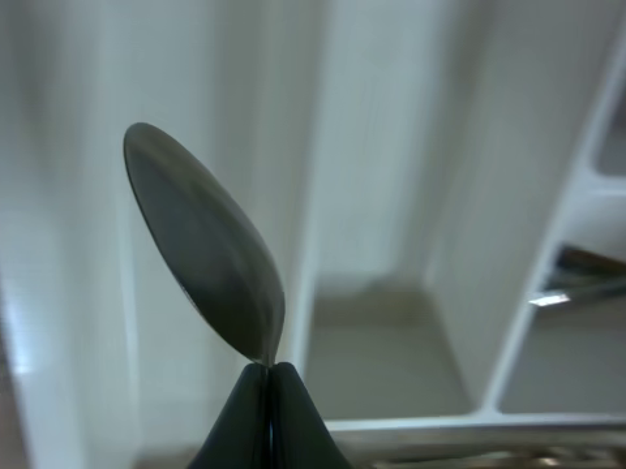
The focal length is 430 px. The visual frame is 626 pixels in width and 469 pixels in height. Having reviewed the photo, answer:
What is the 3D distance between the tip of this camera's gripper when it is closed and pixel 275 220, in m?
0.09

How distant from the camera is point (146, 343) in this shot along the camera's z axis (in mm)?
188

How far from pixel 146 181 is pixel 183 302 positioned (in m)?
0.09

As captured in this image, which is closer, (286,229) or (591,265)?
(286,229)

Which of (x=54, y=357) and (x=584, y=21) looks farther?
(x=54, y=357)

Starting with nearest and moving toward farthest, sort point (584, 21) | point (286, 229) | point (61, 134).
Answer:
point (584, 21) < point (61, 134) < point (286, 229)

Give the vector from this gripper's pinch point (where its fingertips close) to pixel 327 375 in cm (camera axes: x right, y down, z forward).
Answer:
(1.6, 2.6, 8.5)

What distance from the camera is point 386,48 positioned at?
0.512ft

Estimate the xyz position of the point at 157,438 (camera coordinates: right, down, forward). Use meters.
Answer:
(-0.081, 0.106, 0.212)

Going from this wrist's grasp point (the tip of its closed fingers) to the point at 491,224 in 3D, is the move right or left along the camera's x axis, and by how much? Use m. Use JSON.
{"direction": "right", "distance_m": 0.074}

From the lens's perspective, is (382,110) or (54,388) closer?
(382,110)

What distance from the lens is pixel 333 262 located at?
18.7cm

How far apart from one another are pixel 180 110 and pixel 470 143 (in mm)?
109

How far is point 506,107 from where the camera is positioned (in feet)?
0.49

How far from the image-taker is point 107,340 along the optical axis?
184mm

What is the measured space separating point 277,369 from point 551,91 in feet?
0.39

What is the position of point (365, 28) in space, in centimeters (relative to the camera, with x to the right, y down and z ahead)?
(1.8, -7.3, 15.2)

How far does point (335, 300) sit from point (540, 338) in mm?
100

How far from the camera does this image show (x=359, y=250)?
18.7 centimetres

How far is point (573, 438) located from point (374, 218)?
200 mm

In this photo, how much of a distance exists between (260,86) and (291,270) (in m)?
0.08

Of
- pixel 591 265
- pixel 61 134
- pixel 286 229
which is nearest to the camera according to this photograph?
pixel 61 134

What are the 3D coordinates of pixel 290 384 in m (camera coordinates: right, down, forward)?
(-0.004, 0.028, 0.079)

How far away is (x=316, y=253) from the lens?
0.18m

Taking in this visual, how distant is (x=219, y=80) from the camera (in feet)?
0.49

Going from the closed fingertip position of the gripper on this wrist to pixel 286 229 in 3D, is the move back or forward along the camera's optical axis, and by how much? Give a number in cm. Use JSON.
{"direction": "forward", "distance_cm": 8.3}

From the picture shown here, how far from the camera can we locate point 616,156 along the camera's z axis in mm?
150
